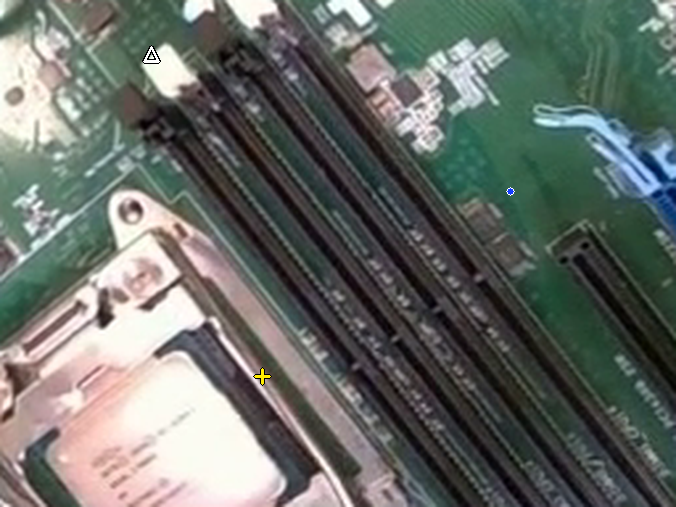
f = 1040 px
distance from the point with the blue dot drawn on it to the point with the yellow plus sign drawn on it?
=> ~63 mm
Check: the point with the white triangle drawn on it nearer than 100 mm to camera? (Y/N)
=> N
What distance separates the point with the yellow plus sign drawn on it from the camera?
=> That's 217 mm.
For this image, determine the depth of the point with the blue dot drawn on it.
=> Roughly 208 mm.
